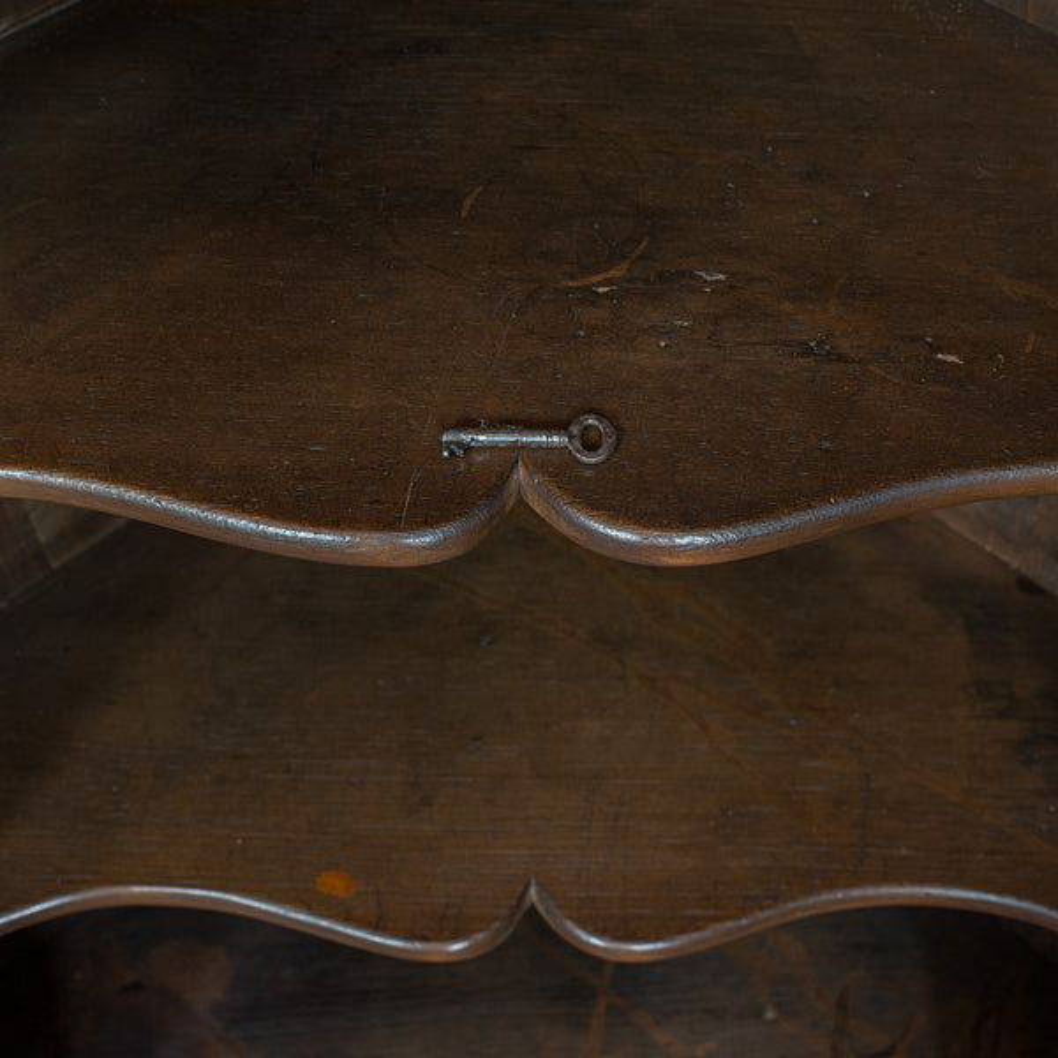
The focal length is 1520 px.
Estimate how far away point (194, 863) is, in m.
0.75
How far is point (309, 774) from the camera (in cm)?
78.6
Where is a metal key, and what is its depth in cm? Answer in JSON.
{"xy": [573, 438], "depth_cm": 55.6}
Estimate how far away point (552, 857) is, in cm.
75.1
